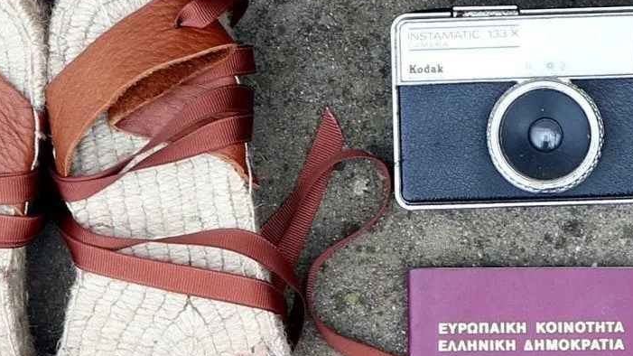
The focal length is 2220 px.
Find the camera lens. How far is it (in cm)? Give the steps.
Location: (544, 135)
Opposite edges: (497, 169), (592, 102)
Size in the image = sqrt((592 - 497)^2 + (169 - 102)^2) = 116 px
True size: about 4.1 cm
Depth = focal length * true size / size in the image = 2220 * 4.1 / 116 = 78.5 cm
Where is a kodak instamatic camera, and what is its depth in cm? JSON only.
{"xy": [555, 107], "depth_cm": 78.1}
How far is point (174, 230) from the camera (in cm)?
80.6
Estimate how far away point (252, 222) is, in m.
0.807
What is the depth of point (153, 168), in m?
0.805
